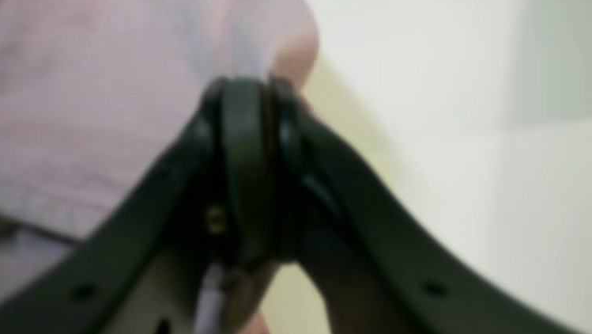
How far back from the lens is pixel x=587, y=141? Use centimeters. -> 20 cm
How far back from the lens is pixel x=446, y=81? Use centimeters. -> 19 cm
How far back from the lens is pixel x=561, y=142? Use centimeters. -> 20 cm
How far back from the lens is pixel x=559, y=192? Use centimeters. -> 20 cm
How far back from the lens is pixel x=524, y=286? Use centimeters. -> 19 cm
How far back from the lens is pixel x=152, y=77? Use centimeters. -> 16 cm
